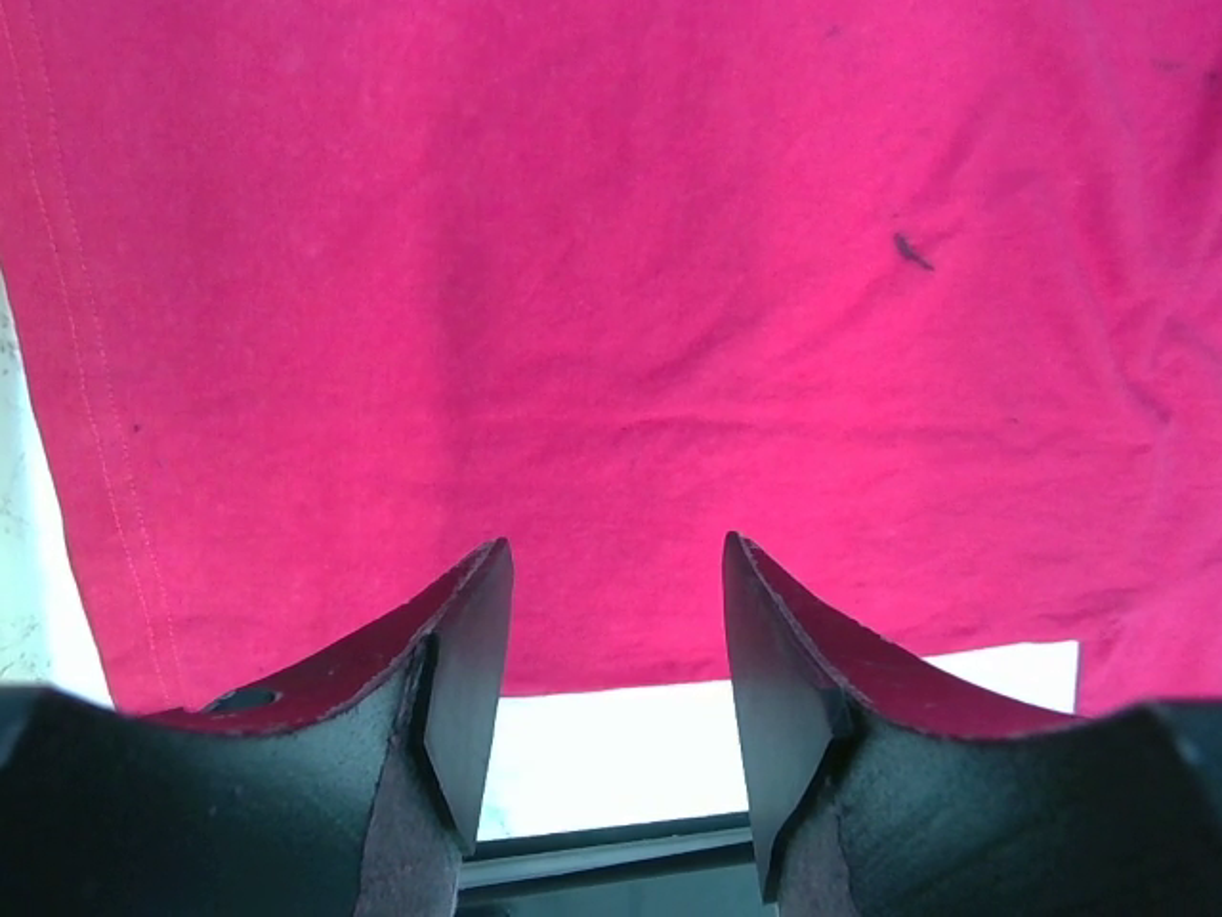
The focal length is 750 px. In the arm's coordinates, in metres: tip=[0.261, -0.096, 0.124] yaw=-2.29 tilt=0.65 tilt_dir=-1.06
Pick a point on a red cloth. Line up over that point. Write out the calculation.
Red cloth: pixel (608, 285)
Spot straight below the gripper: (537, 428)
Gap right in the picture ≈ 0.024 m
Gap up in the picture ≈ 0.047 m
Picture right, in the arm's axes = (cos(yaw), sin(yaw)) = (cos(-2.29), sin(-2.29)) = (-0.659, -0.752)
Picture up, in the arm's axes = (-sin(yaw), cos(yaw)) = (0.752, -0.659)
Move = gap right × picture right + gap up × picture up = 0.024 × (-0.659, -0.752) + 0.047 × (0.752, -0.659) = (0.020, -0.049) m
Goal = tip + move = (0.261, -0.096) + (0.020, -0.049) = (0.281, -0.145) m
Length of the move = √(0.020² + (-0.049)²) = 0.053 m
Already lined up (within 0.02 m)? 0.053 ≥ 0.02, so no
